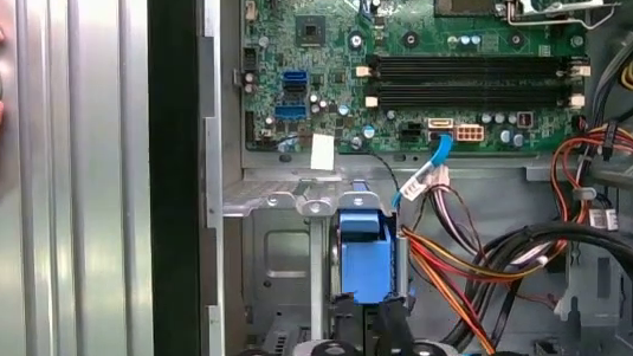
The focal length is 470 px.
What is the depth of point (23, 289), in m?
0.366
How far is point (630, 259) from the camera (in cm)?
25.2
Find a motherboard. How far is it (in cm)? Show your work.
Location: (394, 37)
Endpoints: (245, 5), (567, 5)
Apparent size = 567 − 245 = 322 px
Physical size ≈ 22.4 cm
Distance from the camera = focal length × physical size ÷ apparent size = 470 × 22.4 ÷ 322 = 32.7 cm
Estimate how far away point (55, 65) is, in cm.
36.0
